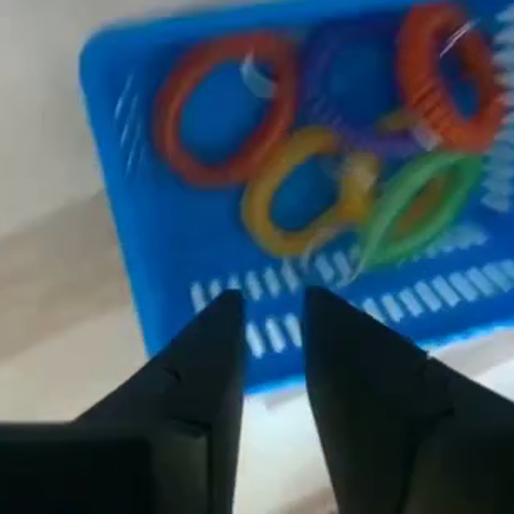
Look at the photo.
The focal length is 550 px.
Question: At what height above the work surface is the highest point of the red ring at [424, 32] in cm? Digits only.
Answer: 4.2

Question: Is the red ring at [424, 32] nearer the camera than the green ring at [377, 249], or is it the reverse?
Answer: red ring

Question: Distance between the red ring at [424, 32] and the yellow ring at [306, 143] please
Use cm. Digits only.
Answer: 5.1

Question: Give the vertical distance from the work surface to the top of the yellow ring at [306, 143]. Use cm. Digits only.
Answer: 2.3

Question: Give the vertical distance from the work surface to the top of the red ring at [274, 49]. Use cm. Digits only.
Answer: 1.6

